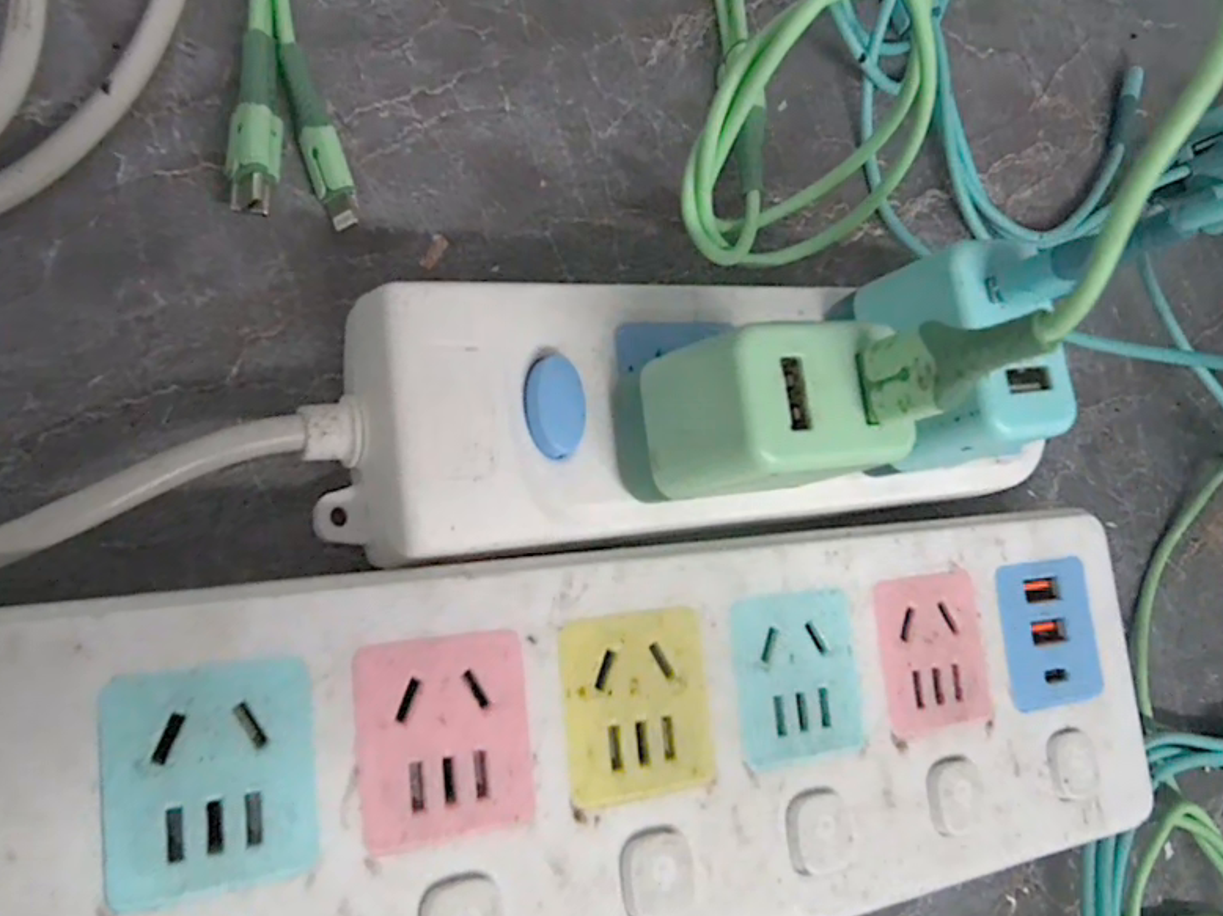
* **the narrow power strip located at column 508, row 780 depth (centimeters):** 19.4
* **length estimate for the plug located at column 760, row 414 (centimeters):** 4.1
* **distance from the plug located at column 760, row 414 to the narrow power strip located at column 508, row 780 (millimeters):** 78
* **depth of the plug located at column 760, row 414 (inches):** 7.2
